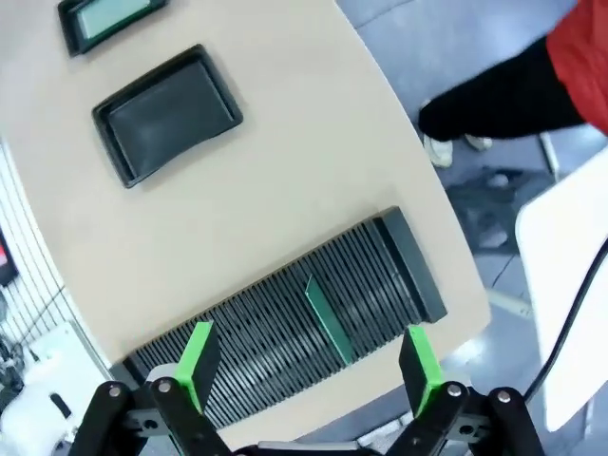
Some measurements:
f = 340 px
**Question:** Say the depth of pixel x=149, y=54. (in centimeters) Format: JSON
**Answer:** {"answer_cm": 43.2}

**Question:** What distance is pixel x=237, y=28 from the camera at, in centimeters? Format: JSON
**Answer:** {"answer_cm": 44.2}

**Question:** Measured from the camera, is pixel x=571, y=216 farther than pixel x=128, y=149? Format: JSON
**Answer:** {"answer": true}

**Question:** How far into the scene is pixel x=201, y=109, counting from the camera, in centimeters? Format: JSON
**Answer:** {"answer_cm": 45.0}

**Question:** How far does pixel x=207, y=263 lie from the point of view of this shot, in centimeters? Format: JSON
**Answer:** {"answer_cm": 47.1}

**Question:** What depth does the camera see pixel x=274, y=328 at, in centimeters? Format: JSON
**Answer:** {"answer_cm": 46.8}

